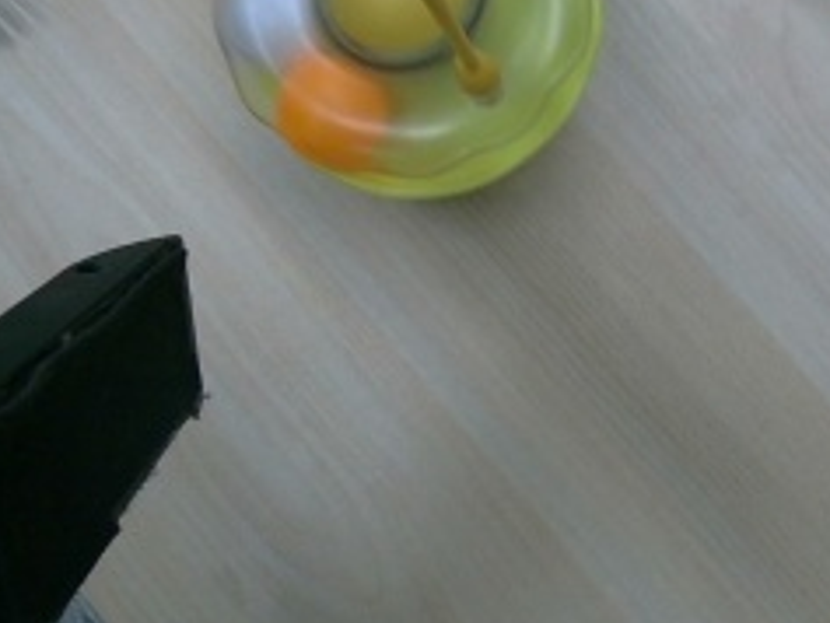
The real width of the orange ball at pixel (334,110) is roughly 24 mm.
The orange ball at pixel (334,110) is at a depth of 163 mm.
